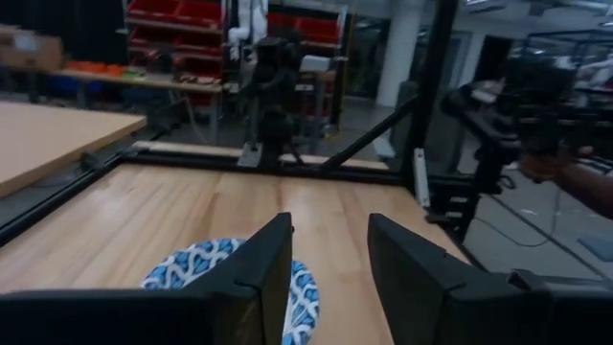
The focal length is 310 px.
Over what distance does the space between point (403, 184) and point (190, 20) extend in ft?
11.580

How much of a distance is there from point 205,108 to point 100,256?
3.016 meters

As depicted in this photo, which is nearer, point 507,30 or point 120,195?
point 120,195

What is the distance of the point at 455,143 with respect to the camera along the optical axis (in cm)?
179.4

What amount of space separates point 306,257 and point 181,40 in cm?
369.7

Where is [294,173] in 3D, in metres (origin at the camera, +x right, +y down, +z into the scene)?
(-0.036, -0.005, 0.789)

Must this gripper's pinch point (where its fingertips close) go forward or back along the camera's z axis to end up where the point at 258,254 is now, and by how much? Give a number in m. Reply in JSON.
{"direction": "back", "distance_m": 0.036}

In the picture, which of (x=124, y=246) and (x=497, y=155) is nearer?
(x=124, y=246)

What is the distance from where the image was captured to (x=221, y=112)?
3264 millimetres

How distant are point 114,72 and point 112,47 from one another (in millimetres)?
946

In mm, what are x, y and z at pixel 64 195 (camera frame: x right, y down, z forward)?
(-449, 35, 565)

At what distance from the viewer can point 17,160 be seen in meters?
0.617

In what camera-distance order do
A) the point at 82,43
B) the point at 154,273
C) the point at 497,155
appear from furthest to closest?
the point at 82,43 > the point at 497,155 > the point at 154,273

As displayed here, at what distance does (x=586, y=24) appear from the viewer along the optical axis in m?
4.081

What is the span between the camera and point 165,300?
0.115ft

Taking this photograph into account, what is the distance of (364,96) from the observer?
507.2 cm

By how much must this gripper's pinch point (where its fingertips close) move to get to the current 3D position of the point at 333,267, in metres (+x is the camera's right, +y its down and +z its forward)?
(0.029, 0.123, 0.370)

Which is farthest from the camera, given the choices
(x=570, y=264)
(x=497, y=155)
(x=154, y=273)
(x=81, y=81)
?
(x=81, y=81)

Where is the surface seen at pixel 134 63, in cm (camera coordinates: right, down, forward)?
(-169.8, -109.3, 300.1)

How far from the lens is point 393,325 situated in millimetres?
86

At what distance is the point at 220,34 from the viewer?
3.500m

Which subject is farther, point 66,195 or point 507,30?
point 507,30

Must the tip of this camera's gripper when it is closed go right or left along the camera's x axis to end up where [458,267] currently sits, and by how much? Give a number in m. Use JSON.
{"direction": "right", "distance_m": 0.023}

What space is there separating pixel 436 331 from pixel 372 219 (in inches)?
1.80

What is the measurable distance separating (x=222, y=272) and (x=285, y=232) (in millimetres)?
27

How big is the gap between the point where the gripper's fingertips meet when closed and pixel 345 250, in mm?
430

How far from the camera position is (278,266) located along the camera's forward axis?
75 mm
